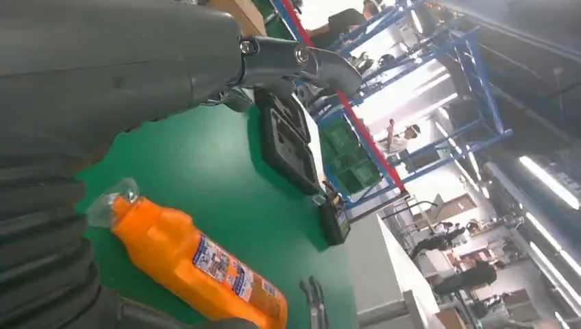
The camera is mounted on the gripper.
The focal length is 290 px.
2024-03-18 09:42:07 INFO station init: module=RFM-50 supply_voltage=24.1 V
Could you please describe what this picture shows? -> A tilted view of a workshop-like room shows dark robotic parts over a green surface with an orange bottle and some dark items on it, with blue frames and people in the background.
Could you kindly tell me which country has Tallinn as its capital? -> Estonia.
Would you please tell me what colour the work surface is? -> Green.
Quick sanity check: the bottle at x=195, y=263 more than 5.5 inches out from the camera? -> Yes.
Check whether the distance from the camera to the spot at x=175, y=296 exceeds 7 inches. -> Yes.
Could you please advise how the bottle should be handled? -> Grip its body gently, keeping it upright.
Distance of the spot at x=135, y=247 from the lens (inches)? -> 12.6
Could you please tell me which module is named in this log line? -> The module is RFM-50.
